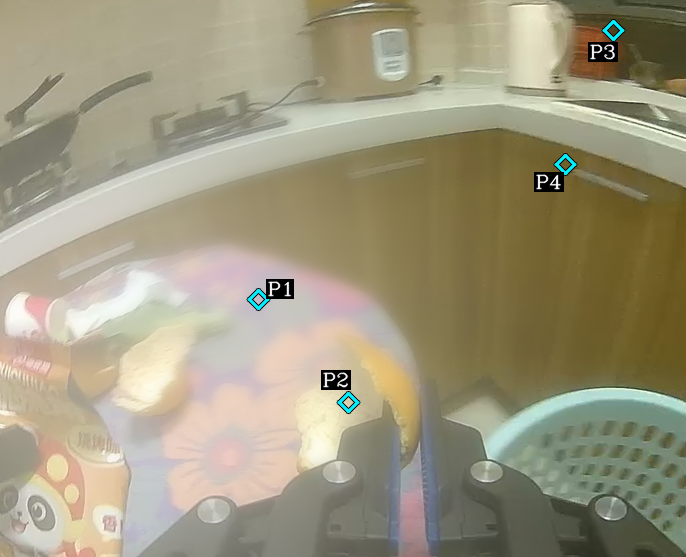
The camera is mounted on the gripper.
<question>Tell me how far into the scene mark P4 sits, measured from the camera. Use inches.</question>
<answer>22.7</answer>
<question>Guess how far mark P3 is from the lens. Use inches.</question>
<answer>33.1</answer>
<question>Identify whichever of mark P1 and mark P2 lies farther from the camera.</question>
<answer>mark P1</answer>
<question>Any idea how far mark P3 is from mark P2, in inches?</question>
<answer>52.7</answer>
